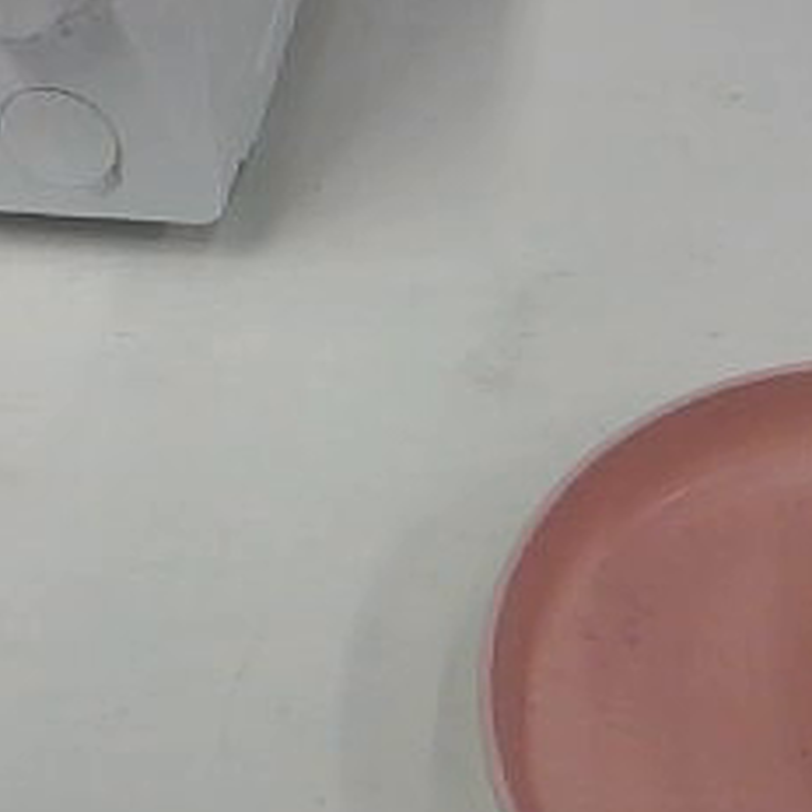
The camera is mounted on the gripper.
### quick one: does the round pink plate near (x=705, y=785) move right or left to get to the round button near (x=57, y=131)?
A) right
B) left
B

### Does the round button span more than 0.054 m in width?
A) No
B) Yes
A

### I need the image direction: is the round button up or down from the round pink plate near (x=705, y=785) in this shot?
A) down
B) up
B

